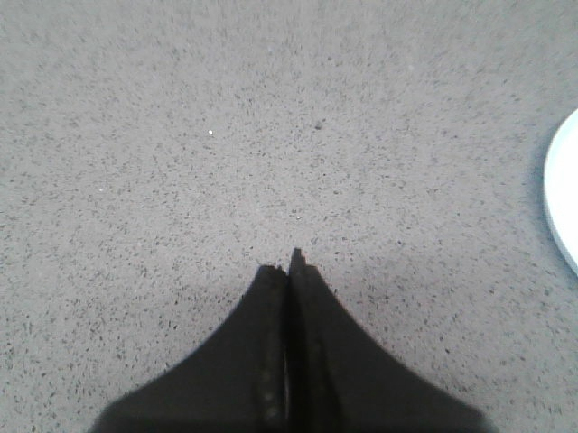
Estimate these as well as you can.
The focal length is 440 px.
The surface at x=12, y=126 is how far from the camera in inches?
~13.4 in
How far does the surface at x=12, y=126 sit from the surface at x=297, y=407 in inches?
~13.5 in
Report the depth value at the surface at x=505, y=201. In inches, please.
~11.6 in
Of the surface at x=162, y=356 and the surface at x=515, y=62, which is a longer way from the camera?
The surface at x=515, y=62
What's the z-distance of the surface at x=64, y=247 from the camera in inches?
~11.5 in
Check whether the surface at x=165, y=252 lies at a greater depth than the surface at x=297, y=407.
Yes
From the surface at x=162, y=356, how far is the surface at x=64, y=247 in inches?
~4.0 in
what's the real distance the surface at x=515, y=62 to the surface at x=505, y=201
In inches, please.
~4.9 in
